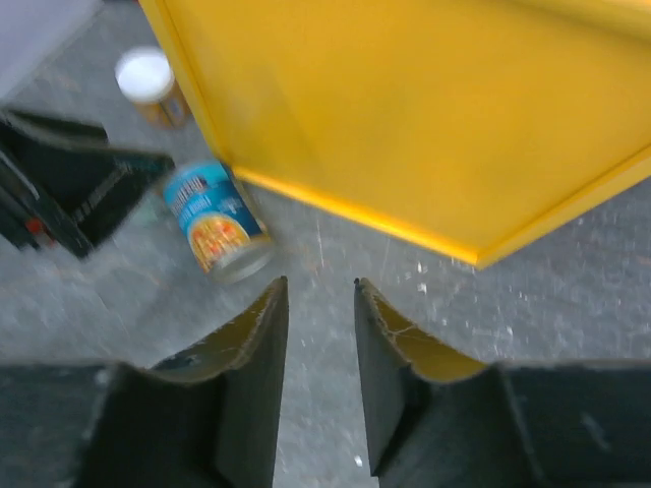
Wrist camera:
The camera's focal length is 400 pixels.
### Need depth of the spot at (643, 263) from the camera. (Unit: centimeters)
49.3 centimeters.

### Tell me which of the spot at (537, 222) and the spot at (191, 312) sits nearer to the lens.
The spot at (537, 222).

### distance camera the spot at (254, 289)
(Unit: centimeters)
46.8 centimeters.

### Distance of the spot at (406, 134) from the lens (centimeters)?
30.4 centimeters.

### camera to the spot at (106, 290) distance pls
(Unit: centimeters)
46.3 centimeters.

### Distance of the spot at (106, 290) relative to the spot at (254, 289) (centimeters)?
17.4 centimeters.

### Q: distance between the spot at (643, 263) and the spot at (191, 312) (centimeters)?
55.7 centimeters.

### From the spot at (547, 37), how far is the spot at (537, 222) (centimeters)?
19.2 centimeters.

